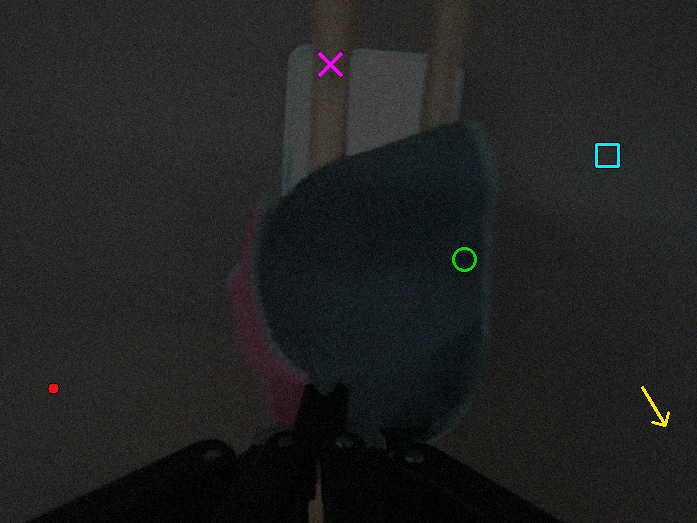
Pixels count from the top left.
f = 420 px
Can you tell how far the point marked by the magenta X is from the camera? 146 mm, roughly.
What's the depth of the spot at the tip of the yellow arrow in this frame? Maybe 315 mm.
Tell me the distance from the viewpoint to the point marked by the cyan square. Roughly 276 mm from the viewpoint.
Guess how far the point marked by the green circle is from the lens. 157 mm or so.
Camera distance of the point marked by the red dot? 313 mm, roughly.
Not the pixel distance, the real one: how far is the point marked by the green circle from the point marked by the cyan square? 188 mm or so.
